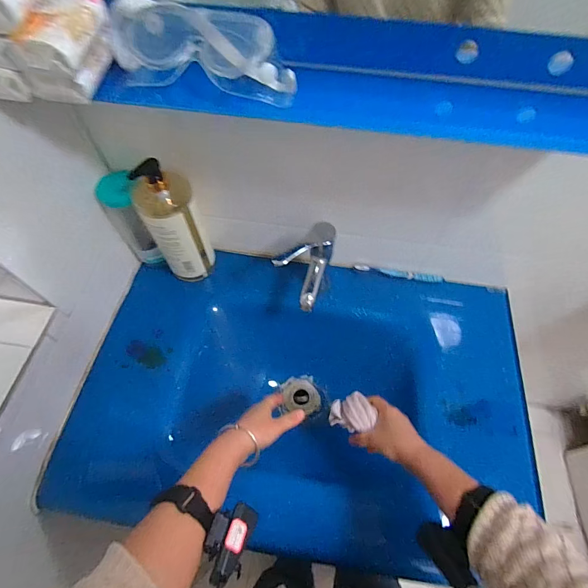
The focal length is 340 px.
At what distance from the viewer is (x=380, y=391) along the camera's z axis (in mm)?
699

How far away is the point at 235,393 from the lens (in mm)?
713

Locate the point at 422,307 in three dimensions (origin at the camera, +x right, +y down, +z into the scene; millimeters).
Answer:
(265, 27, 703)

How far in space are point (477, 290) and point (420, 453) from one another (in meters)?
0.401

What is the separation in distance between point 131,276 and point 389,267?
1.795ft

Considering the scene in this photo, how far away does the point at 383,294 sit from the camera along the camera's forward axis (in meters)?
0.711

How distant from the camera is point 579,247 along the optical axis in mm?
1096

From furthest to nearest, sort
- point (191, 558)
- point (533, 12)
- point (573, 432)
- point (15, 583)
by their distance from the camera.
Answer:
1. point (533, 12)
2. point (573, 432)
3. point (15, 583)
4. point (191, 558)

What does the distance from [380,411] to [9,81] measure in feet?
2.012

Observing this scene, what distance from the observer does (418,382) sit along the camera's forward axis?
2.148ft

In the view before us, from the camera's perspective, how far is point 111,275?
67.3 centimetres

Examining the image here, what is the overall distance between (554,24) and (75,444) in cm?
219.8

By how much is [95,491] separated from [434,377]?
25.13 inches

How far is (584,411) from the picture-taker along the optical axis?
1.178 m

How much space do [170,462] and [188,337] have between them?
232mm

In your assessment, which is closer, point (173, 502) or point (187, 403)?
point (173, 502)

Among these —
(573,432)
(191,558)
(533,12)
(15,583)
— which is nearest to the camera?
(191,558)

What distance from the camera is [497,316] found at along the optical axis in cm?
68.3

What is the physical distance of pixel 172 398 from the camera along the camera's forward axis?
65.3 cm

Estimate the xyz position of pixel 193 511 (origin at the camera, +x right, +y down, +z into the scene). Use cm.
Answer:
(-10.4, 22.7, 35.6)

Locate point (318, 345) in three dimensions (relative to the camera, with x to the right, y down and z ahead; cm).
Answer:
(5.4, 11.3, 75.9)

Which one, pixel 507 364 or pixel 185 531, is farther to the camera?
pixel 507 364
